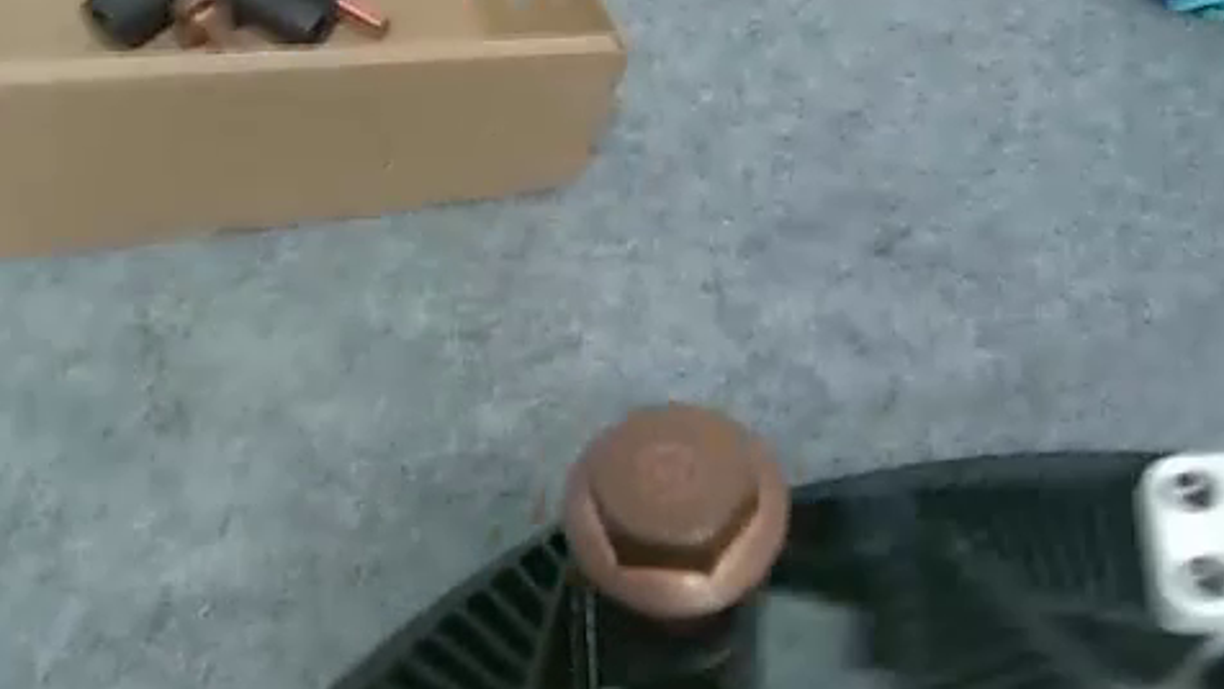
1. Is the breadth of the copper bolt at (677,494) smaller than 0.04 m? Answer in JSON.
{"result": true}
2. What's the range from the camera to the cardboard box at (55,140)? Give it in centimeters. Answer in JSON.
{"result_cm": 28.8}
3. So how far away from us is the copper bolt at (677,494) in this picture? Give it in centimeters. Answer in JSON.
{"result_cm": 10.6}
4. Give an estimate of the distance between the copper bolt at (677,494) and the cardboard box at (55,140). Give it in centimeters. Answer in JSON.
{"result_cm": 24.9}
